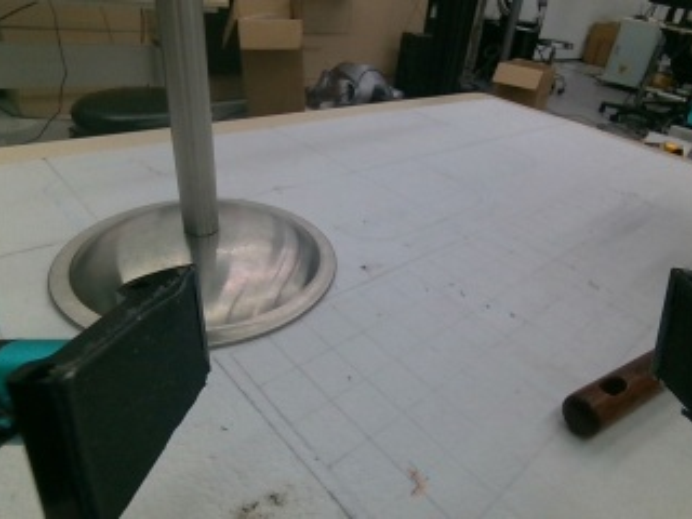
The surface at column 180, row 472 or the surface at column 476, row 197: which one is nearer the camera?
surface at column 180, row 472

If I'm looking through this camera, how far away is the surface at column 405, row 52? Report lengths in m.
2.90

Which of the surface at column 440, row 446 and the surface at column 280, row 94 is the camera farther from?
surface at column 280, row 94

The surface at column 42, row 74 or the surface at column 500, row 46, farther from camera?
surface at column 500, row 46

